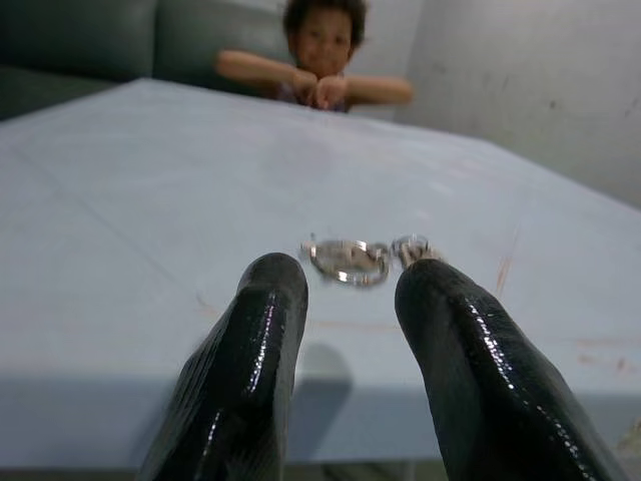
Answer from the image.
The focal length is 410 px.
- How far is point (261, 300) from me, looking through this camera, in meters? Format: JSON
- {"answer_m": 0.074}
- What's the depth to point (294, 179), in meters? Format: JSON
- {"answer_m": 0.353}
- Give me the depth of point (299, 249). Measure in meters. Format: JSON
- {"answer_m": 0.224}
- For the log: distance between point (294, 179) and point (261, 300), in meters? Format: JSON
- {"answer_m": 0.286}
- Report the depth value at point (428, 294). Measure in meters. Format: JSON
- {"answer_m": 0.088}
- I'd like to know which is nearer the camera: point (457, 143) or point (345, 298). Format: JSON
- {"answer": "point (345, 298)"}
